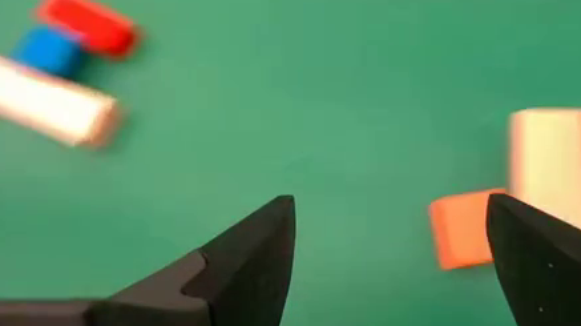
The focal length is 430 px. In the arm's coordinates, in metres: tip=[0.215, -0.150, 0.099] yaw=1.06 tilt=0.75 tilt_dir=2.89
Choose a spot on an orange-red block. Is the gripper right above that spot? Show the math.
Orange-red block: at (464, 228)
Spot straight below the gripper: (421, 251)
Error right in the image ≈ 0.021 m
Error up in the image ≈ 0.008 m
Image right, in the arm's axes = (cos(yaw), sin(yaw)) = (cos(1.06), sin(1.06)) = (0.489, 0.872)
Image up, in the arm's axes = (-sin(yaw), cos(yaw)) = (-0.872, 0.489)
Move = error right * image right + error up * image up = 0.021 * (0.489, 0.872) + 0.008 * (-0.872, 0.489) = (0.003, 0.022) m
New position = tip + move = (0.215, -0.150) + (0.003, 0.022) = (0.218, -0.128) m
Distance to move = sqrt(0.003^2 + 0.022^2) = 0.022 m
Lined up (within 0.02 m)? 0.022 >= 0.02, so no
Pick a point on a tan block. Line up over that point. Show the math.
Tan block: at (556, 163)
Spot straight below the gripper: (421, 251)
Error right in the image ≈ 0.062 m
Error up in the image ≈ 0.033 m
Image right, in the arm's axes = (cos(yaw), sin(yaw)) = (cos(1.06), sin(1.06)) = (0.489, 0.872)
Image up, in the arm's axes = (-sin(yaw), cos(yaw)) = (-0.872, 0.489)
Move = error right * image right + error up * image up = 0.062 * (0.489, 0.872) + 0.033 * (-0.872, 0.489) = (0.002, 0.070) m
New position = tip + move = (0.215, -0.150) + (0.002, 0.070) = (0.217, -0.080) m
Distance to move = sqrt(0.002^2 + 0.070^2) = 0.070 m
Already lined up (within 0.02 m)? 0.070 >= 0.02, so no
